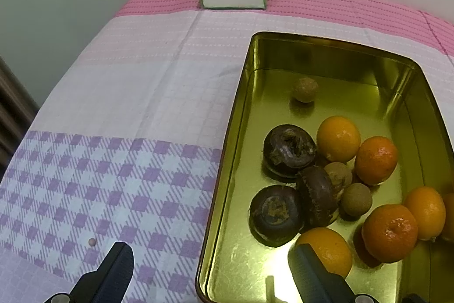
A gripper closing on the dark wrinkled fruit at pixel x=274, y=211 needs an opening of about 3.5 centimeters.
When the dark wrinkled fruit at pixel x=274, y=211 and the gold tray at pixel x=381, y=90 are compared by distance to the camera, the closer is the dark wrinkled fruit.
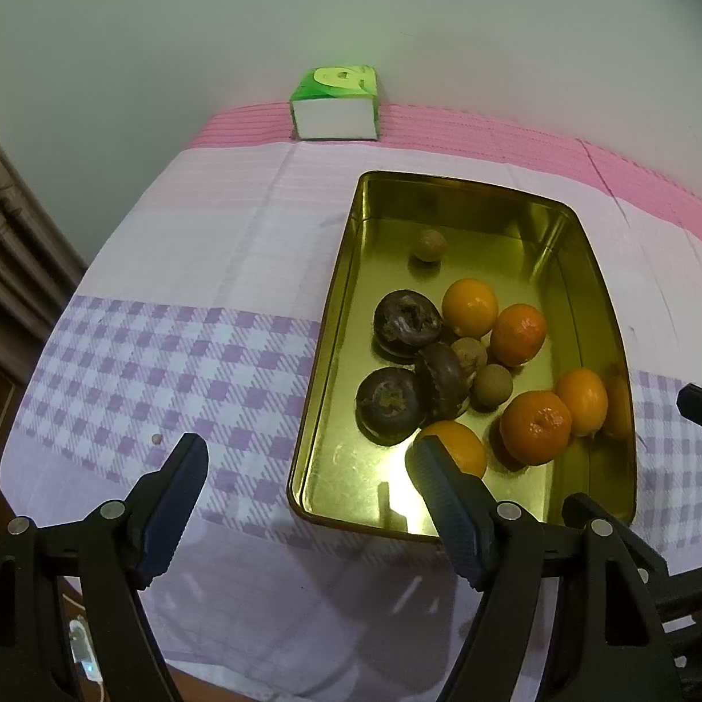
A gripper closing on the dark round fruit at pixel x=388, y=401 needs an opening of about 3.4 centimeters.
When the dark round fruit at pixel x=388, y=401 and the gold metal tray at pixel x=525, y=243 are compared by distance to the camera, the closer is the dark round fruit.
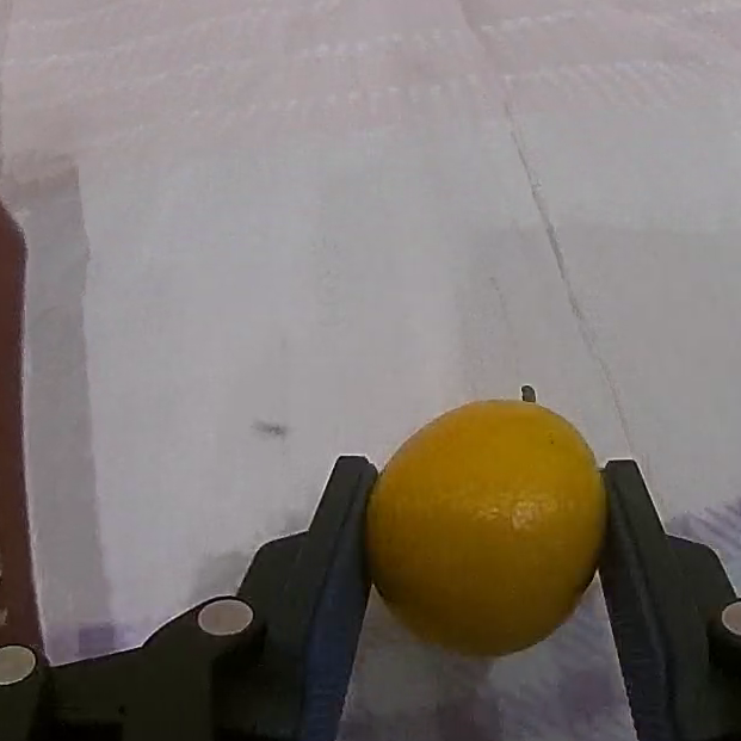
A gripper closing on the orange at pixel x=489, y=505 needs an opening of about 3.4 centimeters.
